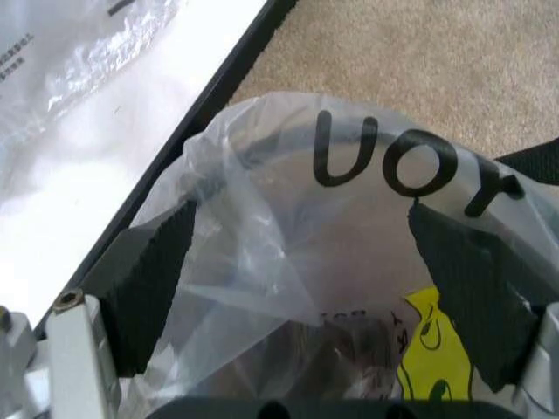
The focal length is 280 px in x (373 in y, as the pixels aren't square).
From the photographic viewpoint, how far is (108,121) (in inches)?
12.23

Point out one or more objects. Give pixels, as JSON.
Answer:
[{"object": "garbage bag", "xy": [349, 263]}]

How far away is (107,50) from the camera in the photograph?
236mm

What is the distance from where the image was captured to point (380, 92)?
44.5cm

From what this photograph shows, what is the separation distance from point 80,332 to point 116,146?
1.019 ft

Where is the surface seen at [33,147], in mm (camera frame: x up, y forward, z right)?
(44, 253, -220)

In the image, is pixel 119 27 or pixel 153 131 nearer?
pixel 119 27

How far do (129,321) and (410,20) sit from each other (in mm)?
542

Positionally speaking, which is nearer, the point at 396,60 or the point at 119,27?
the point at 119,27

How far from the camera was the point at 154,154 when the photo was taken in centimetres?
38.5

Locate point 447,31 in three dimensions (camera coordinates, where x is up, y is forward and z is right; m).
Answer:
(0.219, 0.457, 0.275)

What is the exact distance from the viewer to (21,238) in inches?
11.23

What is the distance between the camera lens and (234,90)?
0.47 metres

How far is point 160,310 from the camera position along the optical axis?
9.7 cm

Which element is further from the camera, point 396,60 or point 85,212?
point 396,60

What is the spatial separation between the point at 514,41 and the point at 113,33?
548mm

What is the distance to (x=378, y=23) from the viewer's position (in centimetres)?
47.9

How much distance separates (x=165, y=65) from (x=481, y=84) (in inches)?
17.77
